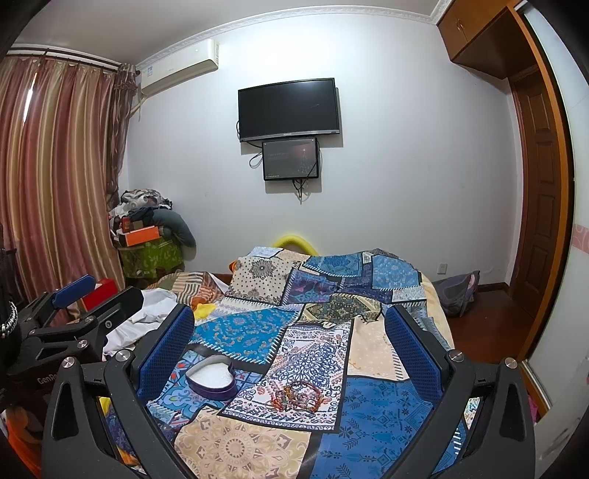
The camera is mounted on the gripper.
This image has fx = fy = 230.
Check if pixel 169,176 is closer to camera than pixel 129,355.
No.

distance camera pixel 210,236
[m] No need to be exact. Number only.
1.9

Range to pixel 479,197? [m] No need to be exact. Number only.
1.3

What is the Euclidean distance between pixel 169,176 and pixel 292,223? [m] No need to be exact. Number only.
1.2

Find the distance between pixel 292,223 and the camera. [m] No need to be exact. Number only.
1.7

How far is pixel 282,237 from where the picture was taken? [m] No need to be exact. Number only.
1.8

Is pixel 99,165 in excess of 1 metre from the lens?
Yes.

